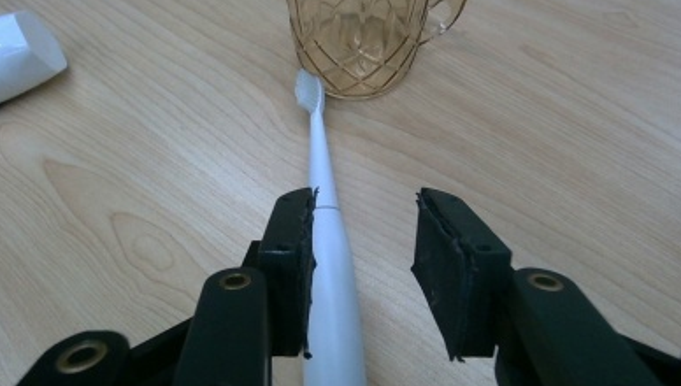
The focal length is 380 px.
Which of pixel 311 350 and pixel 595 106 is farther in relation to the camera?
pixel 595 106

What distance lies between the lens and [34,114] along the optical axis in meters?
0.220

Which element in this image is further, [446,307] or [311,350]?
[311,350]

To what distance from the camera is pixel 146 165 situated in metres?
0.205

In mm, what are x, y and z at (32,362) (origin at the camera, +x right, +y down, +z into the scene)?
(-137, 76, 166)

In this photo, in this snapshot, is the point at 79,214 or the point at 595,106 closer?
the point at 79,214

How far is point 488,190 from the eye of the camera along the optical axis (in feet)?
0.644

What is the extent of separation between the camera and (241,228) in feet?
0.623

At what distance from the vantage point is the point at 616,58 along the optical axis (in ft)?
0.754

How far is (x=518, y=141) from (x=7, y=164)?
28.1cm

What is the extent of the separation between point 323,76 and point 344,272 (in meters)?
0.109

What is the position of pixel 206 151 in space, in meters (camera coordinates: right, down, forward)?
(-0.074, -0.023, 0.208)

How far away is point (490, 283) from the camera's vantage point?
0.238 ft

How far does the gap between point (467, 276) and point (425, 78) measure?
177 millimetres

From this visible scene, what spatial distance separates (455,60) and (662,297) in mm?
159

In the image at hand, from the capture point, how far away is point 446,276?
81 millimetres

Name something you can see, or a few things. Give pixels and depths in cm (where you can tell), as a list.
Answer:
- white toothbrush (325, 239): 17.1 cm
- amber glass mug (365, 37)

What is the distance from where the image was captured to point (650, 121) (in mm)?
212
